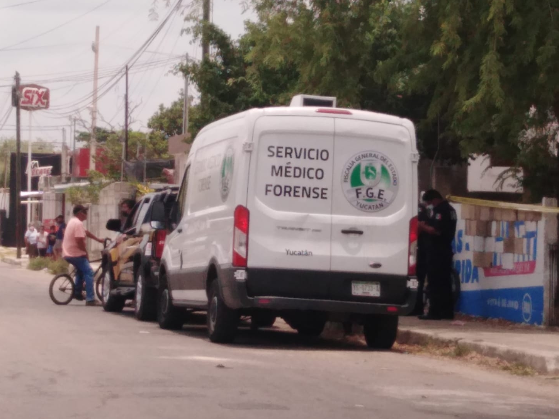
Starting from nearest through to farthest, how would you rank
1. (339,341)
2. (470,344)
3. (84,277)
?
(470,344)
(339,341)
(84,277)

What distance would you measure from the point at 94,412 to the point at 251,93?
21.6 metres

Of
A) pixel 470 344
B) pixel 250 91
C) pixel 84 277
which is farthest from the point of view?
pixel 250 91

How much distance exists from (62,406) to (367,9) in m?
9.87

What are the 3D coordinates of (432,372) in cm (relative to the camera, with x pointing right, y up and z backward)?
(146, -155, -1036)

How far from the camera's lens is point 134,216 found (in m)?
17.9

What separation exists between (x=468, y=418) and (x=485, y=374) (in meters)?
3.00

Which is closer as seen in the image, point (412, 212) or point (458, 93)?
point (412, 212)

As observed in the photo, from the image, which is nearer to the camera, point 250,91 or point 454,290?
point 454,290

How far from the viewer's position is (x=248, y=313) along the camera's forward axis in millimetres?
12715

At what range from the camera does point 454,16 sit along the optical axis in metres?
13.6

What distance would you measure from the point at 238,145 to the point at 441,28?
3800 millimetres

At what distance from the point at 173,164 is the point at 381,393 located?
37.4 m

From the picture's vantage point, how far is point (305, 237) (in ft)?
38.7

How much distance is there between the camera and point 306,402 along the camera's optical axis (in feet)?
26.1

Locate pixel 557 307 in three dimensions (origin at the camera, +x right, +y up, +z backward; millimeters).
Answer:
(3503, -1242, -13714)

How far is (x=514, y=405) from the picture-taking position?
824 centimetres

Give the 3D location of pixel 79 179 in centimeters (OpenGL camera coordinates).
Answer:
(-995, 150, -5431)

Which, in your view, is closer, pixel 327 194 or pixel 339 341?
pixel 327 194

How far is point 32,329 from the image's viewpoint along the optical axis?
541 inches

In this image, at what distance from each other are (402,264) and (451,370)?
176cm

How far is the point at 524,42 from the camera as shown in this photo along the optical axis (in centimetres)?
1359

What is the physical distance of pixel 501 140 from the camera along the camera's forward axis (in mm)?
16011
